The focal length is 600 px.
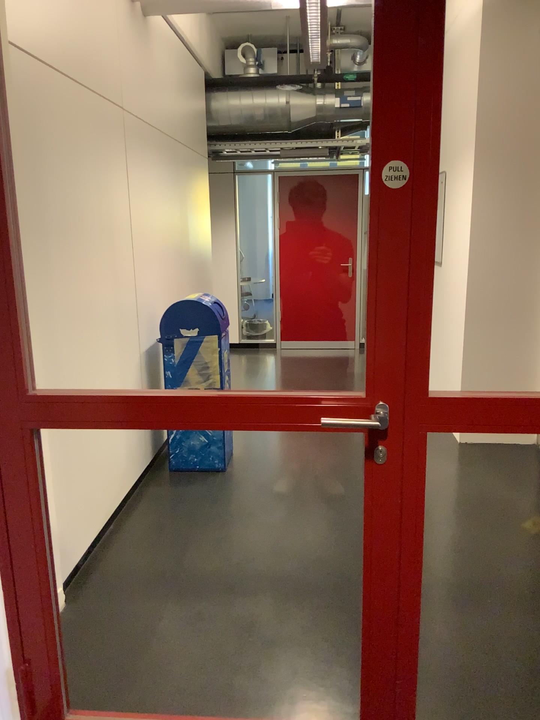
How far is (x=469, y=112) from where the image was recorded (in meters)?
4.05

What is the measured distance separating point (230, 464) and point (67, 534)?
148 cm

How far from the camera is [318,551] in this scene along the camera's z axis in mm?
2840

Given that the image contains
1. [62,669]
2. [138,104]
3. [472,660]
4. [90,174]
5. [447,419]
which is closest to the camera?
[447,419]

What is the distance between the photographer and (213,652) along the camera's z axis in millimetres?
2158

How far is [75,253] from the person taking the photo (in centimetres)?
263

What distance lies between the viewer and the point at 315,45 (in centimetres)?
372

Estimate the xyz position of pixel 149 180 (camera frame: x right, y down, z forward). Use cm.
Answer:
(-78, -113, 381)

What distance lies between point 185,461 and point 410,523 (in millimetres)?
2422

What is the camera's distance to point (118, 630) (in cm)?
228

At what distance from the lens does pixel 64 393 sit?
5.10 feet

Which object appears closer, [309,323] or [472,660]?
[472,660]

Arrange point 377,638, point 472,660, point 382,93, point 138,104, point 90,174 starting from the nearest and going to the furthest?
point 382,93 < point 377,638 < point 472,660 < point 90,174 < point 138,104

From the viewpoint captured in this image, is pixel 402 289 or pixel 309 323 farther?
pixel 309 323

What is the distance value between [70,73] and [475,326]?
9.57 ft

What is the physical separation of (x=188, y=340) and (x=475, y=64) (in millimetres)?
2600

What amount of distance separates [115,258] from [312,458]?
1.79 meters

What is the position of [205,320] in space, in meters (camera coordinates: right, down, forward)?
(-0.40, -0.23, 3.62)

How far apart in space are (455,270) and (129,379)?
2.48 meters

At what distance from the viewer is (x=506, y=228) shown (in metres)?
3.85

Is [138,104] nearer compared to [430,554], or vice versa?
[430,554]

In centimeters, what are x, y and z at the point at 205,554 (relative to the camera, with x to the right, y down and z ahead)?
(-31, 93, 282)

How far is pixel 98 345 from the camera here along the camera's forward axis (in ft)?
9.51
